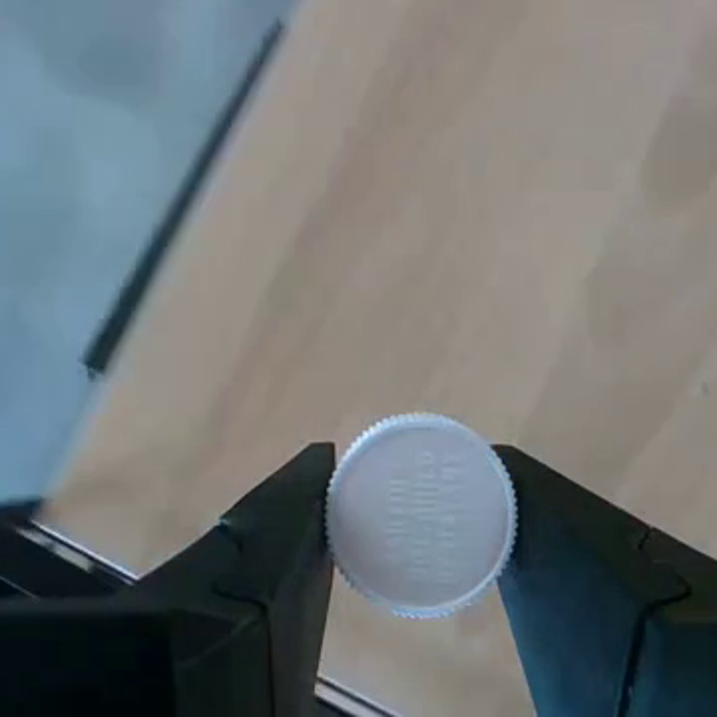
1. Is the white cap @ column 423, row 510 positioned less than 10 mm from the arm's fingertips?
No
